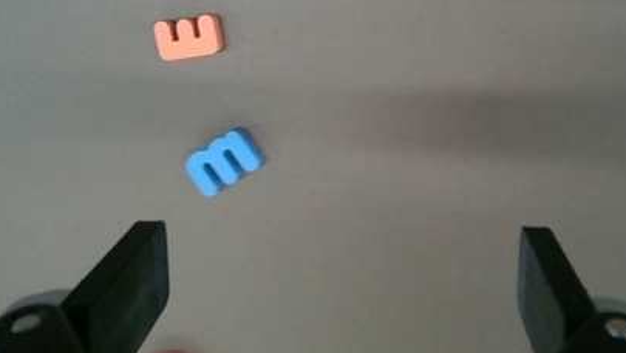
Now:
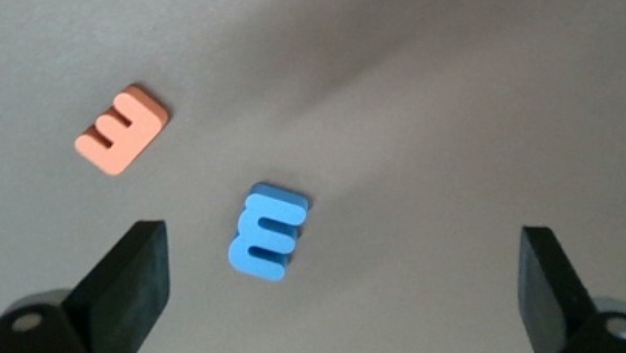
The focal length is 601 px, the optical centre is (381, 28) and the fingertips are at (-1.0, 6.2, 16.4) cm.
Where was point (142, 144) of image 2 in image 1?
[195, 54]
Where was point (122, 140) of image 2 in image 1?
[186, 42]
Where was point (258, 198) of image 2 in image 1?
[235, 137]
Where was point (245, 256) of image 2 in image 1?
[198, 166]
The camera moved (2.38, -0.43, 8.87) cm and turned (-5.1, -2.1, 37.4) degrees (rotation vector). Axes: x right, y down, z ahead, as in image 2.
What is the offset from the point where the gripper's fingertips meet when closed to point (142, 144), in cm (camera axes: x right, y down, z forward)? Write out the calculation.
Same point in image 1: (195, 54)
Lens distortion: small
Without the rotation = (195, 54) rotated by (5.1, 2.1, -37.4) degrees = (255, 103)
Parallax in x = 255 - 142 = 113 px
Pixels from centre = 255 - 381 = -126 px
Depth = (focal length * move right - pixels from centre * move ahead) / parallax = (601 * 2.38 - (-126) * 8.87) / 113 = (1430.38 - (-1117.62)) / 113 = 2548 / 113 = 22.5 cm
Right of the camera = (x - centre x) * depth / focal length = (142 - 381) * 22.5 / 601 = -8.9 cm
Down from the camera = (y - centre y) * depth / focal length = (144 - 28) * 22.5 / 601 = 4.3 cm
Offset = (right, down, depth) - fingertips = (-8.9, 4.3, 22.5) - (-1.0, 6.2, 16.4) = (-7.9, -1.9, 6.1) cm
Is that point where the fingertips would close? no
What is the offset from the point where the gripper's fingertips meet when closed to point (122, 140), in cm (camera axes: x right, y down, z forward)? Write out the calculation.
Same point in image 1: (186, 42)
Lens distortion: small
Without the rotation = (186, 42) rotated by (5.1, 2.1, -37.4) degrees = (241, 99)
Parallax in x = 241 - 122 = 119 px
Pixels from centre = 241 - 381 = -140 px
Depth = (focal length * move right - pixels from centre * move ahead) / parallax = (601 * 2.38 - (-140) * 8.87) / 119 = (1430.38 - (-1241.8)) / 119 = 2672.18 / 119 = 22.5 cm
Right of the camera = (x - centre x) * depth / focal length = (122 - 381) * 22.5 / 601 = -9.7 cm
Down from the camera = (y - centre y) * depth / focal length = (140 - 28) * 22.5 / 601 = 4.2 cm
Offset = (right, down, depth) - fingertips = (-9.7, 4.2, 22.5) - (-1.0, 6.2, 16.4) = (-8.7, -2.0, 6.1) cm
Is that point where the fingertips would close? no
